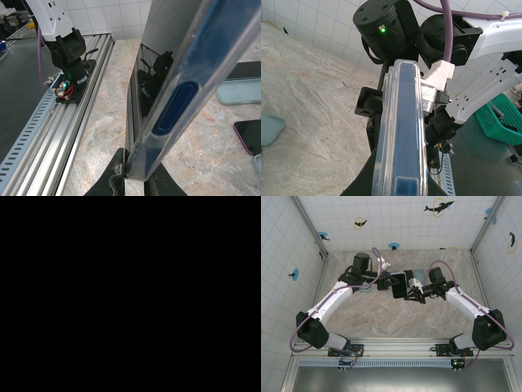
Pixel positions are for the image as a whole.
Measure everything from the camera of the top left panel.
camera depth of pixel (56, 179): 29 centimeters.
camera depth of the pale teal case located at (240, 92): 38 centimeters.
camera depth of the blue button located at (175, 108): 5 centimeters.
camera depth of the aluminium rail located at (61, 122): 39 centimeters.
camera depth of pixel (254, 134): 30 centimeters.
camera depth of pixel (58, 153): 33 centimeters.
